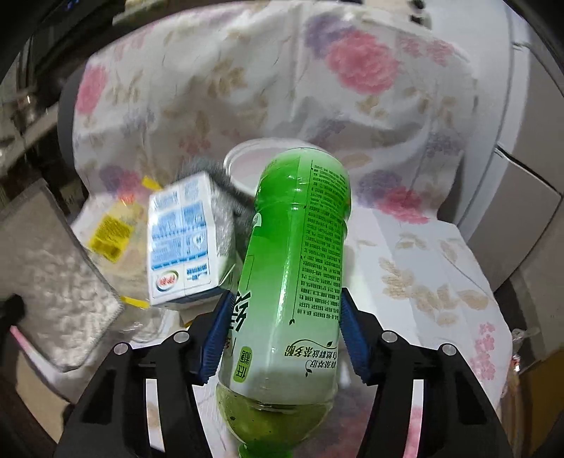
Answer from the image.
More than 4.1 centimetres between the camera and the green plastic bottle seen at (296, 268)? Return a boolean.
true
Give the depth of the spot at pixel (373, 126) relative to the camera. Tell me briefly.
Roughly 26.7 centimetres from the viewpoint.
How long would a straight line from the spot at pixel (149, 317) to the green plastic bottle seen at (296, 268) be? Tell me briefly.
16.4 centimetres or so.
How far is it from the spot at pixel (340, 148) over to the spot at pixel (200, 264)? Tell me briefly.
It comes to 26.0 centimetres.
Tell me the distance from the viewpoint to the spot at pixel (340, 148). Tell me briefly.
It's 29.9 centimetres away.
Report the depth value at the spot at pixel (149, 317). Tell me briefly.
Close to 17.0 centimetres.
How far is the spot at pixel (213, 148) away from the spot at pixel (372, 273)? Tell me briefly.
I get 28.7 centimetres.
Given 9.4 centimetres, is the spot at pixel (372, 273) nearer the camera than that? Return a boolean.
false
